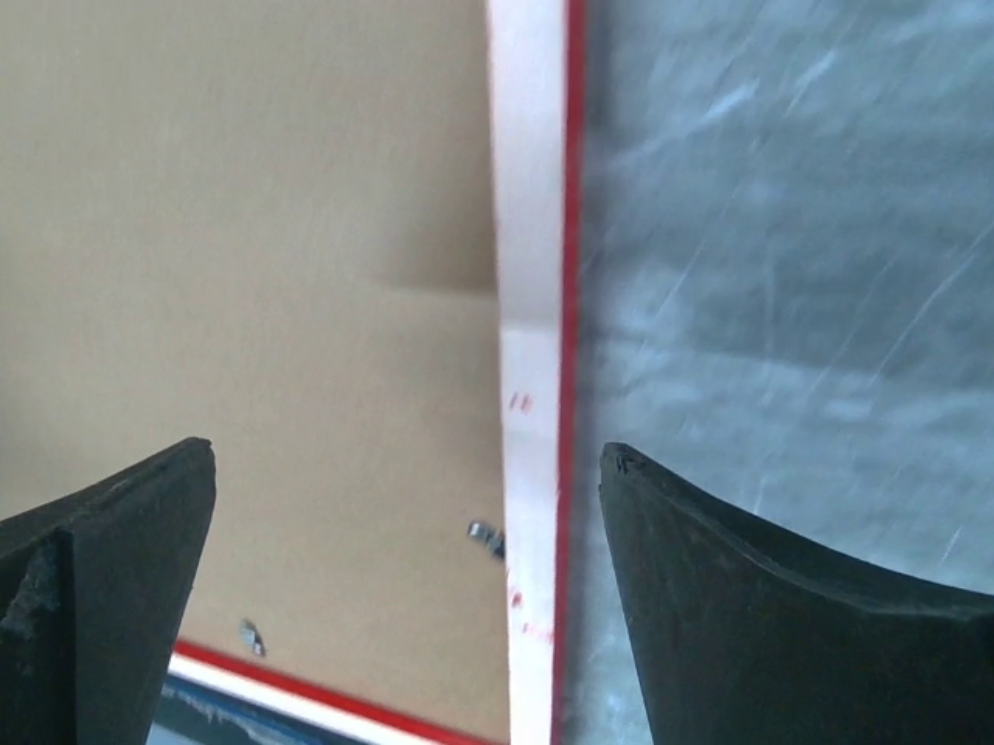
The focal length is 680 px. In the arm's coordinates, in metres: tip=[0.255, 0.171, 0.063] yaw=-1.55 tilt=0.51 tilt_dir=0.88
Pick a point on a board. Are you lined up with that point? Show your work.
Board: at (194, 233)
Going straight down, the gripper lands at: (487, 341)
Offset right in the image ~ -0.097 m
Offset up in the image ~ 0.021 m
Image right, in the arm's axes = (cos(yaw), sin(yaw)) = (cos(-1.55), sin(-1.55)) = (0.021, -1.000)
Image up, in the arm's axes = (-sin(yaw), cos(yaw)) = (1.000, 0.021)
Move = offset right * image right + offset up * image up = -0.097 * (0.021, -1.000) + 0.021 * (1.000, 0.021) = (0.019, 0.097) m
New position = tip + move = (0.255, 0.171) + (0.019, 0.097) = (0.274, 0.268) m
Distance to move = sqrt(0.019**2 + 0.097**2) = 0.099 m
Lined up (within 0.02 m)? 0.099 >= 0.02, so no
